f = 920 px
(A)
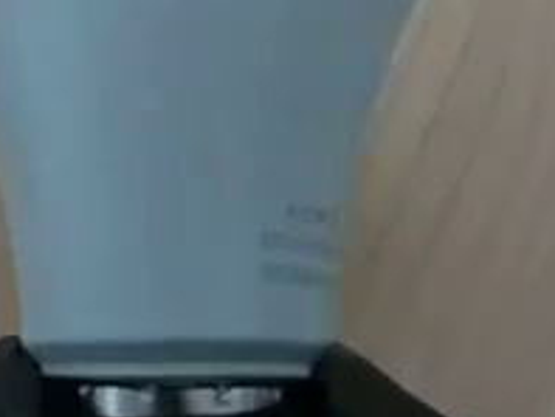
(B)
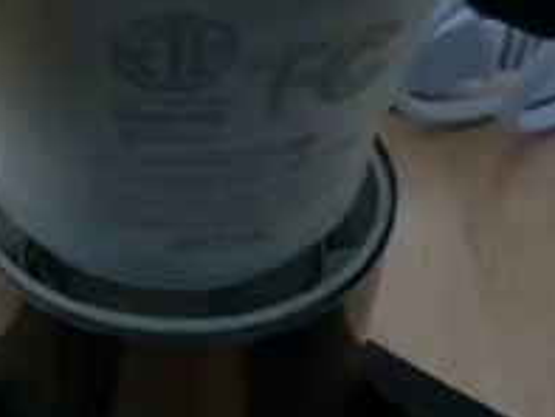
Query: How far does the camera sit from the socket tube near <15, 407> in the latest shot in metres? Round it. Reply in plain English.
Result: That's 0.09 m.
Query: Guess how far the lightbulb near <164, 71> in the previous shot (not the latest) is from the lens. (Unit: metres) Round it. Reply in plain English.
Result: The camera is 0.09 m from the lightbulb near <164, 71> in the previous shot (not the latest).
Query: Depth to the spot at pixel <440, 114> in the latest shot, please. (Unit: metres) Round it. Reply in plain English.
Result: The camera is 0.22 m from the spot at pixel <440, 114> in the latest shot.
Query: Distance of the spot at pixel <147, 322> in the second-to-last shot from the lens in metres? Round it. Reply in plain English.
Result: 0.09 m, roughly.
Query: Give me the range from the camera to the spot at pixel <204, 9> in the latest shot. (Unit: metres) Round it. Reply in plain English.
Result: Roughly 0.05 m from the viewpoint.
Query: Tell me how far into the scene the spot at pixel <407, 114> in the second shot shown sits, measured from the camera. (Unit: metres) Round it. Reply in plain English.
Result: About 0.23 m.
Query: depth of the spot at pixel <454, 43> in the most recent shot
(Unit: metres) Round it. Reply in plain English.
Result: Approximately 0.22 m.
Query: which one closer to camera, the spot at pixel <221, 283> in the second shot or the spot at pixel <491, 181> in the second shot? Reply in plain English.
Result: The spot at pixel <221, 283> in the second shot is the nearer one.
